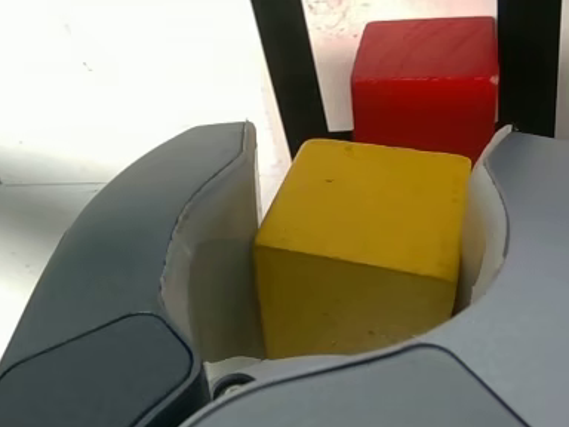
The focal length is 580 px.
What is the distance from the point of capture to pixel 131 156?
259mm

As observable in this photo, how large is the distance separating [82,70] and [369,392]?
0.211m

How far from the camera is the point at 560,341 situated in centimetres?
6.4

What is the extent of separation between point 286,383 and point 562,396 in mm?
27

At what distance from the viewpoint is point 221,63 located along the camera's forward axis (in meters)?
0.216

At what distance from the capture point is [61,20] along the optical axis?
0.720 feet

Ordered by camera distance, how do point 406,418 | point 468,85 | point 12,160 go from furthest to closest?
point 12,160 > point 468,85 > point 406,418

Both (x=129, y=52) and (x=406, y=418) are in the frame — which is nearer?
(x=406, y=418)

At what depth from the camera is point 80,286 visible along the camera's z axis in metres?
0.080

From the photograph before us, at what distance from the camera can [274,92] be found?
219mm

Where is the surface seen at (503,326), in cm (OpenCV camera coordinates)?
(2.4, 1.3, 6.6)

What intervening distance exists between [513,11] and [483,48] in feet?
0.076

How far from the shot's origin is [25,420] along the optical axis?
0.213 ft

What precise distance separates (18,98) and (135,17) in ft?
0.259

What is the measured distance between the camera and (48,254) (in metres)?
0.326

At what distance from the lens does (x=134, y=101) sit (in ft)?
0.781

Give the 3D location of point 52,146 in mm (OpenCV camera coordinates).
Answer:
(-110, -32, 267)

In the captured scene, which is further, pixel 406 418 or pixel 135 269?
pixel 135 269

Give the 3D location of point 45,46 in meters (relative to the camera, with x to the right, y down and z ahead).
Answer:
(-0.099, -0.069, 0.230)

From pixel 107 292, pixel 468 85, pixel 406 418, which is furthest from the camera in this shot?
pixel 468 85

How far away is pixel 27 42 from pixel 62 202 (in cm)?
9.0

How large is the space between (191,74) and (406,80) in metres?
0.095

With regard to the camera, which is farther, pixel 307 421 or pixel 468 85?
pixel 468 85
